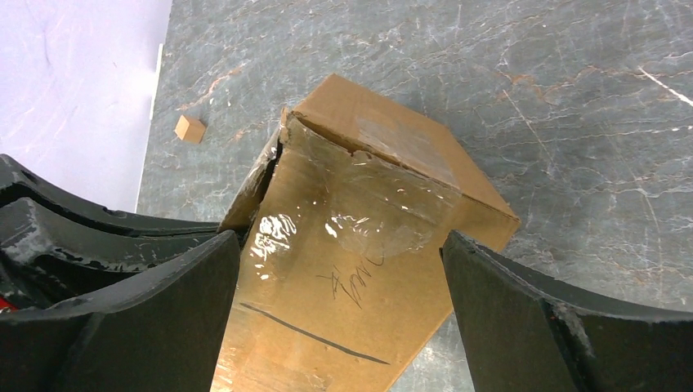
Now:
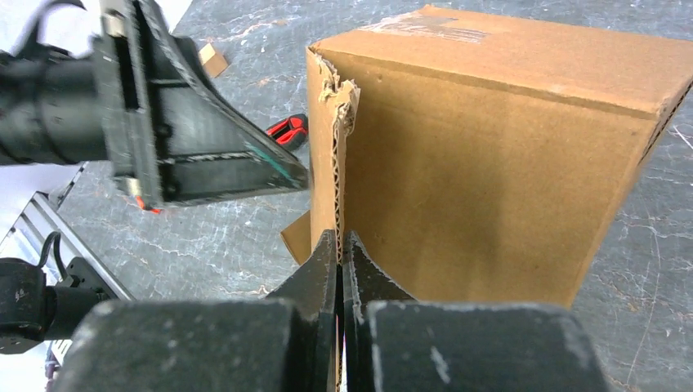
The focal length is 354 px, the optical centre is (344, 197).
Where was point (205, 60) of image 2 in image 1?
[183, 134]
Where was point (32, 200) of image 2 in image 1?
hidden
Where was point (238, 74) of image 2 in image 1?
[216, 134]
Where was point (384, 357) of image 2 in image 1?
on the gripper
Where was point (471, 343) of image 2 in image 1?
on the gripper
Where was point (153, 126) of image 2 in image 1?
hidden
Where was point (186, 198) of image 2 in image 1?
moved
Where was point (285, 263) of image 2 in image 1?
hidden
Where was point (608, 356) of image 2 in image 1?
hidden
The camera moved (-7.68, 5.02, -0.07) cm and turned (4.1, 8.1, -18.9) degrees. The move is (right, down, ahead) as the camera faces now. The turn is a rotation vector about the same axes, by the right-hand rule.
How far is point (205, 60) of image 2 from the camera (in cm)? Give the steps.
Same point in image 1: (183, 134)
Lens distortion: small
With the camera's turn undone = (183, 134) rotated by (-4.1, -8.1, 18.9) degrees = (150, 96)
Parallax in x = 150 − 205 = -55 px
Pixels from centre = 150 − 344 = -194 px
Depth = (focal length × move right − pixels from centre × move ahead) / parallax = (354 × (-7.68) − (-194) × (-0.07)) / (-55) = (-2718.72 − 13.58) / (-55) = -2732.3 / (-55) = 49.7 cm
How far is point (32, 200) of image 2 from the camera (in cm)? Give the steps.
Same point in image 1: hidden, so can't triangulate
Estimated depth ≈ 62.5 cm
